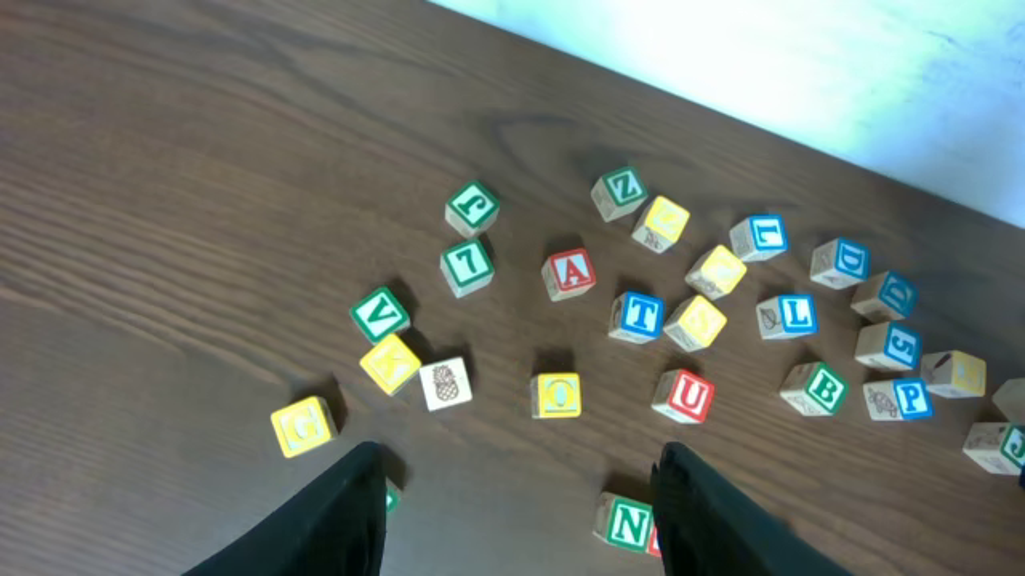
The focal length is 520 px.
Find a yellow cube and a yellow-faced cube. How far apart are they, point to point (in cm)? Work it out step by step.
Yellow cube: pixel (389, 362), depth ≈ 35.0 cm
Yellow-faced cube: pixel (695, 322), depth ≈ 39.3 cm
Offset in the image plane ≈ 22.2 cm
Depth offset = 39.3 − 35.0 = 4.3 cm
Total distance = √(offset in the image plane² + depth offset²) = √(22.2² + 4.3²) = 22.6 cm
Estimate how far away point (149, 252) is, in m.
0.37
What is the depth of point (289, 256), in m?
0.39
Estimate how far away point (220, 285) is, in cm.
37.4
